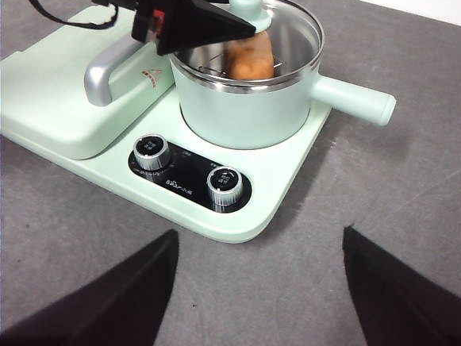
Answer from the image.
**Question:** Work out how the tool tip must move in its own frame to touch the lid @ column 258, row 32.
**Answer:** 0.2 cm left; 5.7 cm up; 25.3 cm forward

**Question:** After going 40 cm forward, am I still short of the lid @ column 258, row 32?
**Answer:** no

